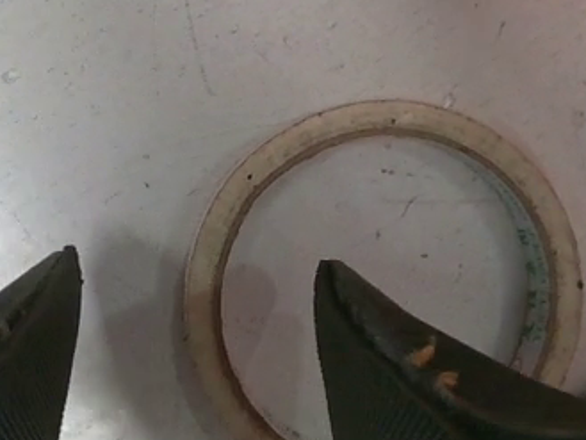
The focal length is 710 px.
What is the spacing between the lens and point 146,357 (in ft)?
0.542

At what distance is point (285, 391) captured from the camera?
0.564 ft

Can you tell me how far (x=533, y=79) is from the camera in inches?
6.84

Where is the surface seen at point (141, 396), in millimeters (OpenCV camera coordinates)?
(-36, 42, 166)

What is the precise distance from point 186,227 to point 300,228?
0.088ft

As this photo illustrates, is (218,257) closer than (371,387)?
No

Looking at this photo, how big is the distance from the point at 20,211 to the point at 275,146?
0.060m

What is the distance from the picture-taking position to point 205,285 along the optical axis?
15.7cm

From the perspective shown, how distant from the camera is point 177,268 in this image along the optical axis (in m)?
0.164

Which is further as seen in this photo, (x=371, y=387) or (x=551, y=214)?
(x=551, y=214)

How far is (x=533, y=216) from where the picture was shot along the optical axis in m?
0.169

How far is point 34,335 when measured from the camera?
108 millimetres

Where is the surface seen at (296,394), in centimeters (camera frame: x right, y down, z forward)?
(0.0, 4.2, 17.3)

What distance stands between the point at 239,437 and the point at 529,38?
11.5cm

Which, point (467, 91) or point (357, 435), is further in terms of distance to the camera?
point (467, 91)

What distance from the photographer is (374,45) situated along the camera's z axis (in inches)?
6.53

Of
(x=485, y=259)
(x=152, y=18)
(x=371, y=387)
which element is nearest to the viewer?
(x=371, y=387)

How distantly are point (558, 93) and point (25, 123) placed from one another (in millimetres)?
125

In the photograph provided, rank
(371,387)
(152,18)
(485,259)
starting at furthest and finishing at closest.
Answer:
1. (485,259)
2. (152,18)
3. (371,387)

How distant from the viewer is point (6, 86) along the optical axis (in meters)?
0.152

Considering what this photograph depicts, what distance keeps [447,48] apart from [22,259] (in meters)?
0.111

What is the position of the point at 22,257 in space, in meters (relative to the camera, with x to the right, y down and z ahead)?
(-0.063, 0.009, 0.157)
